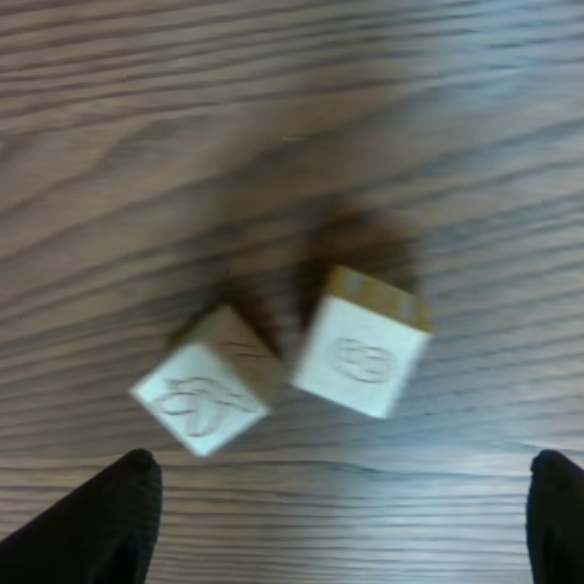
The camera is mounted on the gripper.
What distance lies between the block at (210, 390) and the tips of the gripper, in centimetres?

6.9

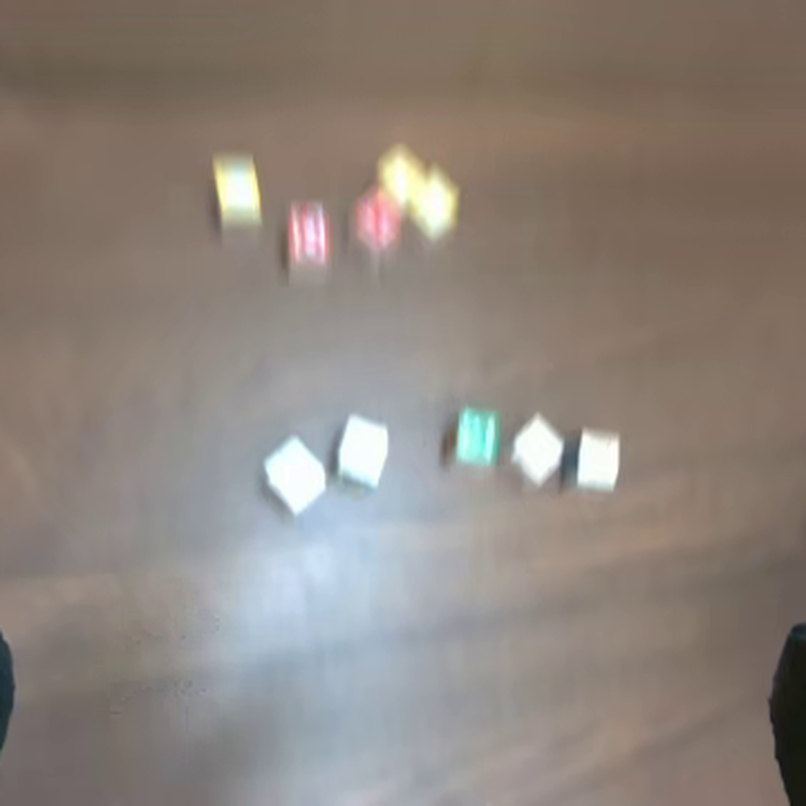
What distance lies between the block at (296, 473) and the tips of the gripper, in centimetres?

39.2

